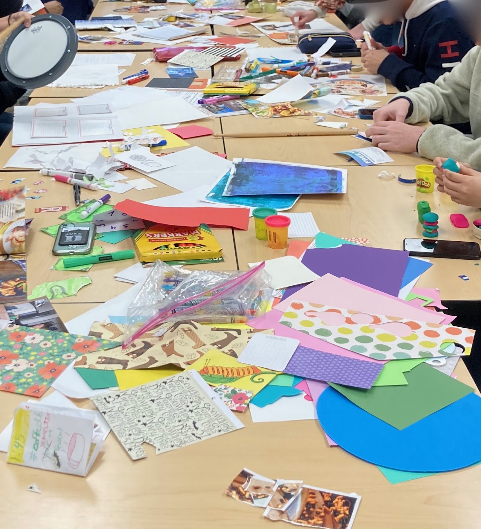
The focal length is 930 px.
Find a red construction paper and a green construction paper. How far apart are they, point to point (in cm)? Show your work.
Red construction paper: pixel (186, 215), depth ≈ 179.7 cm
Green construction paper: pixel (408, 396), depth ≈ 133.8 cm
Offset in the image plane ≈ 44.5 cm
Depth offset = 179.7 − 133.8 = 45.9 cm
Straight-line distance = √(offset in the image plane² + depth offset²) = √(44.5² + 45.9²) = 63.9 cm
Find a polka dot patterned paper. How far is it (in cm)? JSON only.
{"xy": [377, 333], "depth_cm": 146.0}
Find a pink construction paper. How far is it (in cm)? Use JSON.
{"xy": [357, 300], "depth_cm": 154.4}
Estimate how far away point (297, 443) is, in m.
1.28
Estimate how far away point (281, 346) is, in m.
1.43
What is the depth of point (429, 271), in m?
1.64
